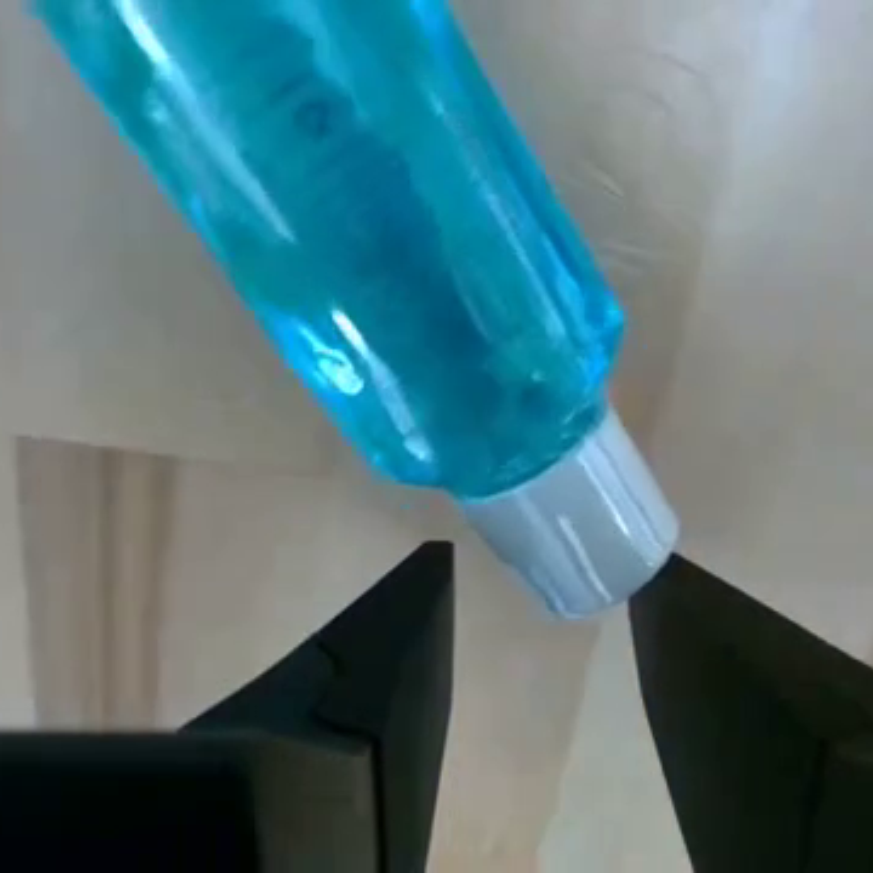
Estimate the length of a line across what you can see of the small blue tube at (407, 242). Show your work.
True size ≈ 3.3 cm
Endpoints: (274, 339), (529, 155)
Size in pixels = √((529 - 274)² + (339 - 155)²) = 314 px
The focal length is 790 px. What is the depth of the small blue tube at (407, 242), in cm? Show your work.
Distance from the camera = focal length · true size / size in pixels = 790 · 3.3 / 314 = 8.3 cm
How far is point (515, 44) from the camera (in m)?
0.091
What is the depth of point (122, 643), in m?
0.122
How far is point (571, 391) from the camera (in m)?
0.083
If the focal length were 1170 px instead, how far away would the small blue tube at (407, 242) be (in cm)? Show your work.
Distance from the camera = focal length · true size / size in pixels = 1170 · 3.3 / 314 = 12.3 cm
